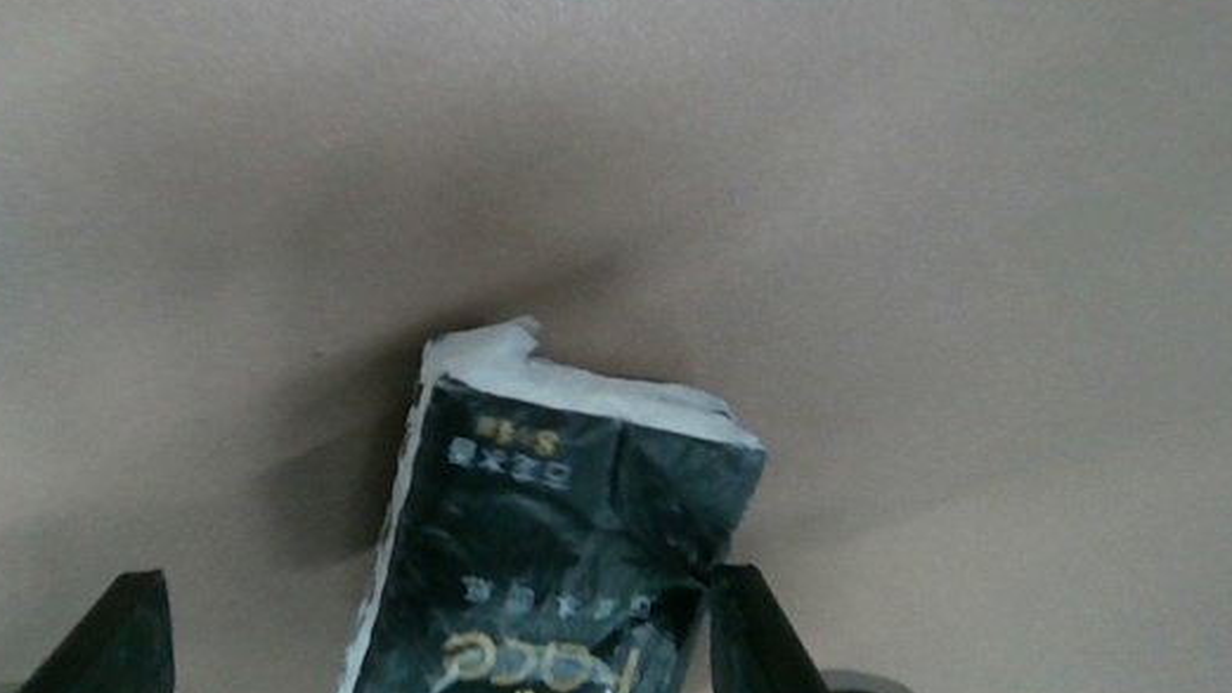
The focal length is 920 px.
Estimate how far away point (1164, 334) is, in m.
0.164
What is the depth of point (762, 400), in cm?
16.6
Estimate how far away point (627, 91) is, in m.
0.151
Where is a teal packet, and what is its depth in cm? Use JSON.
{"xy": [568, 502], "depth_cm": 14.0}
